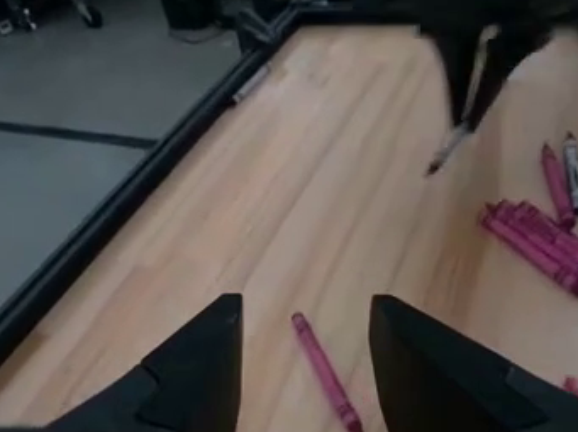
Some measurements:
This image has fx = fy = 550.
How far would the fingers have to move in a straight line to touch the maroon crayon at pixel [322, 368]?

About 211 millimetres

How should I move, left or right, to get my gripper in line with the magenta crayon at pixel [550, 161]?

Right

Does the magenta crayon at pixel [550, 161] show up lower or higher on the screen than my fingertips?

Higher

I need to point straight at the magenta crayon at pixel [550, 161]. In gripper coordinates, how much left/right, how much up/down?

200 millimetres right / 36 millimetres down

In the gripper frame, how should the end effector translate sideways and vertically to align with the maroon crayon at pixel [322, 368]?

24 millimetres right / 126 millimetres down

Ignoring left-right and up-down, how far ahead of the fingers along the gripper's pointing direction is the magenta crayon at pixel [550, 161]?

About 297 millimetres

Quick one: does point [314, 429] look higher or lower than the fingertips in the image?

Lower

